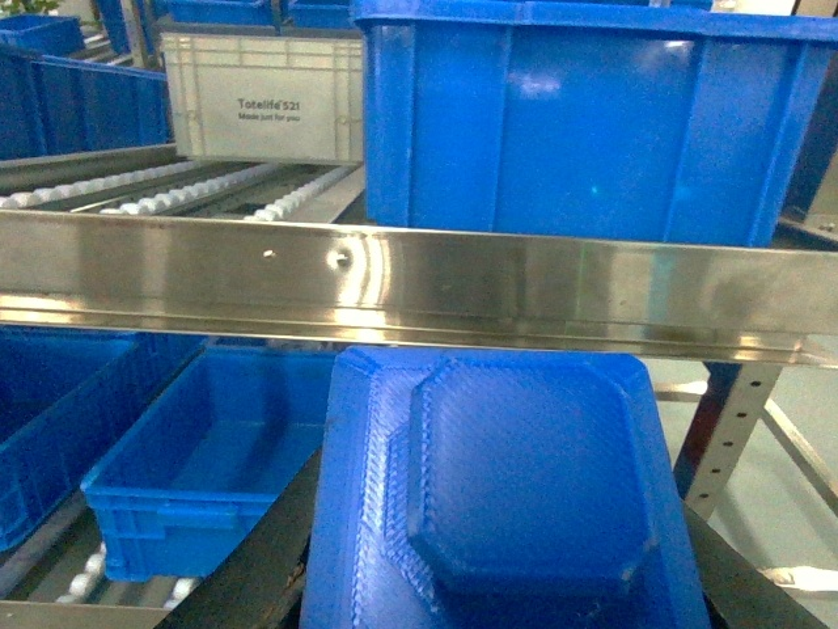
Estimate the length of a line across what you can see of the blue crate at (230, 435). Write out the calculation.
Physical size ≈ 47.8 cm
Endpoints: (106, 571), (306, 353)
Size in the image = √((306 - 106)² + (571 - 353)²) = 296 px
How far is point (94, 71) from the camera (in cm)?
96.1
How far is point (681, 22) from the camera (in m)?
0.347
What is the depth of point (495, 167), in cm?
39.0
